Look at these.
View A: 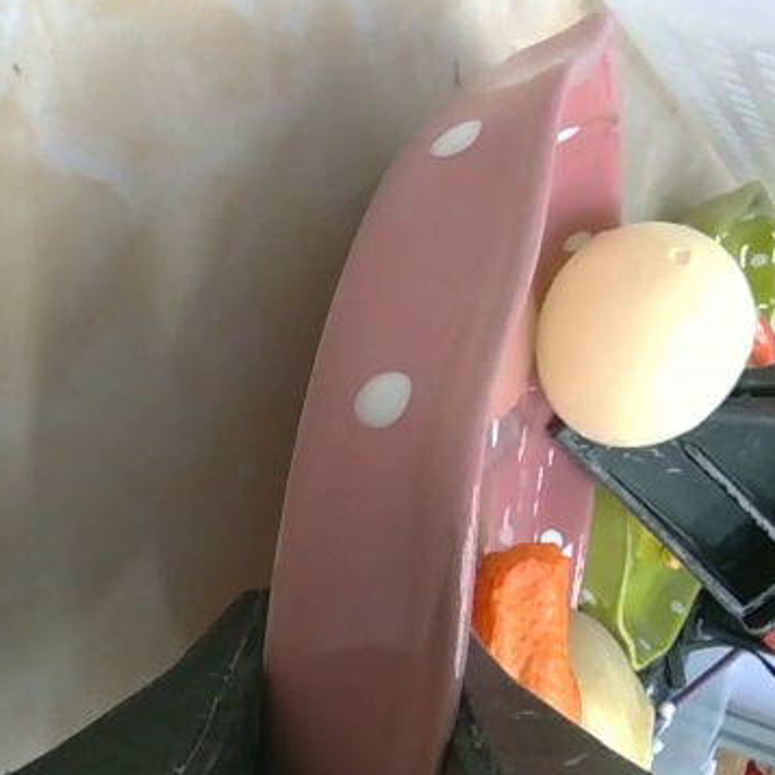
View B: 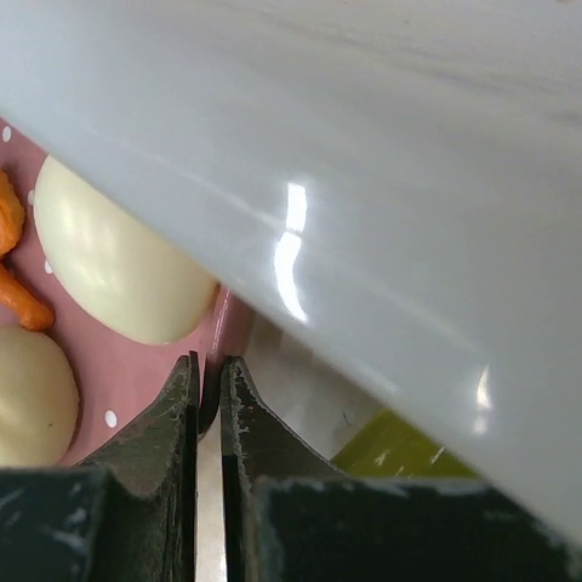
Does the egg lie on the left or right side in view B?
Left.
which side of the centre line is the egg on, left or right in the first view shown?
Right.
